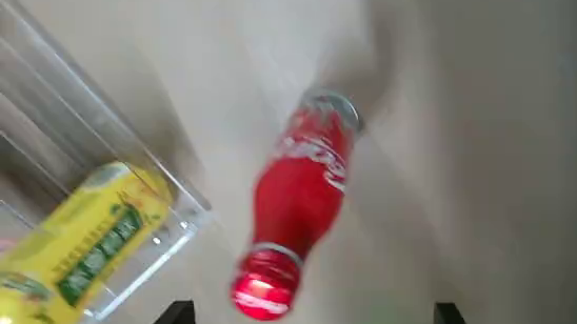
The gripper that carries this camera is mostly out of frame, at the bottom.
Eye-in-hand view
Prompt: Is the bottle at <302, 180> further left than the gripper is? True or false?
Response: true

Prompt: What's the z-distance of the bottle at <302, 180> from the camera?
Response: 21.4 centimeters

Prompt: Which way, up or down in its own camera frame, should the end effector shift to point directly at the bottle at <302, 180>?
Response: up

